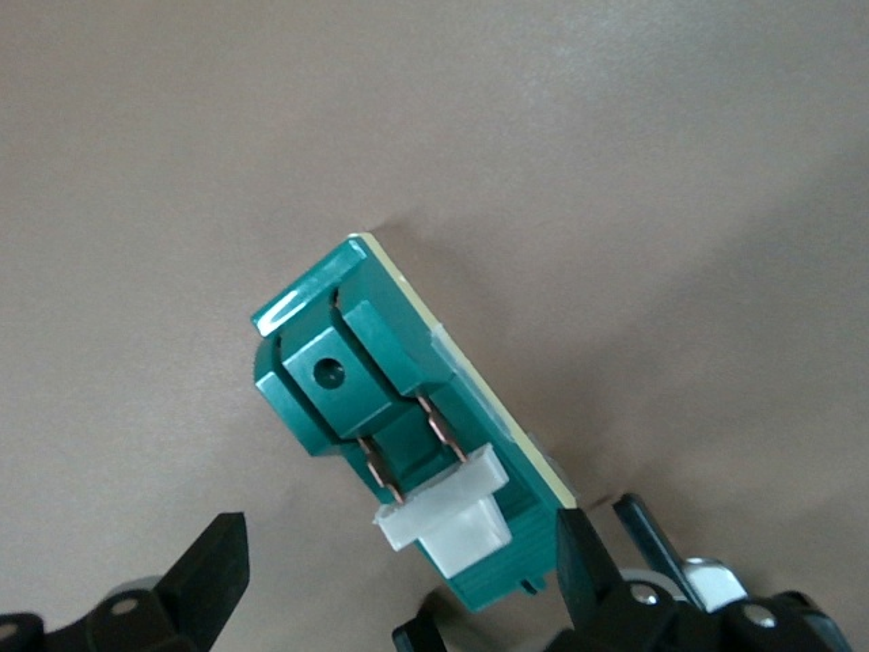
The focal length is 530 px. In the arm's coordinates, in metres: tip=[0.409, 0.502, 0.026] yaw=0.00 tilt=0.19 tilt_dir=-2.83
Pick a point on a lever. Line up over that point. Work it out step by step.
Lever: pixel (459, 524)
Spot straight below the gripper: (403, 519)
Gap right in the picture ~ 0.021 m
Gap up in the picture ~ 0.010 m
Picture right, in the arm's axes = (cos(yaw), sin(yaw)) = (cos(0.00), sin(0.00)) = (1.000, 0.000)
Picture up, in the arm's axes = (-sin(yaw), cos(yaw)) = (0.000, 1.000)
Move = gap right * picture right + gap up * picture up = 0.021 * (1.000, 0.000) + 0.010 * (0.000, 1.000) = (0.021, 0.010) m
Target = tip + move = (0.409, 0.502) + (0.021, 0.010) = (0.430, 0.512) m
Length of the move = sqrt(0.021**2 + 0.010**2) = 0.023 m
Lined up already (within 0.02 m)? 0.023 >= 0.02, so no
